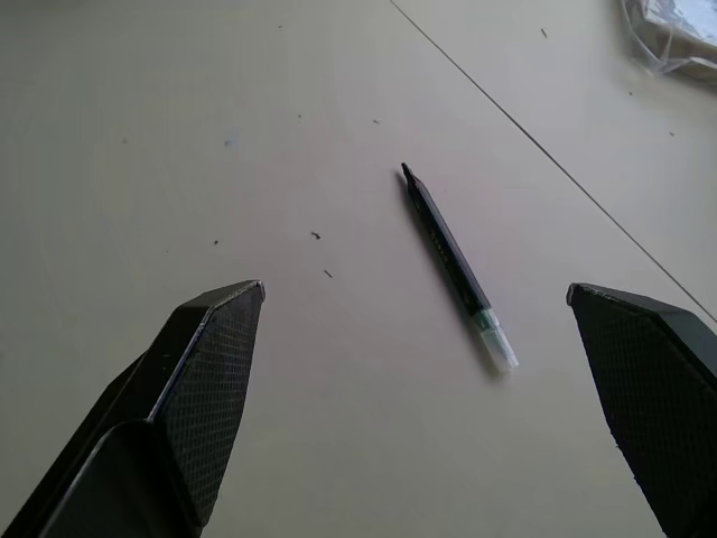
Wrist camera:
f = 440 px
how far is it the point at <623, 274> to the point at <508, 339>
I need it in millimetres. No need to be exact. Format: JSON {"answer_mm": 107}
How much extra distance from the camera does the point at <446, 186> have compared with the point at <480, 337>? I need it in millimetres. No need to be exact. Format: JSON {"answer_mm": 52}
I'm trying to tell which is farther from the camera, the point at <650, 404> or the point at <642, 52>. Format: JSON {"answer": "point at <642, 52>"}
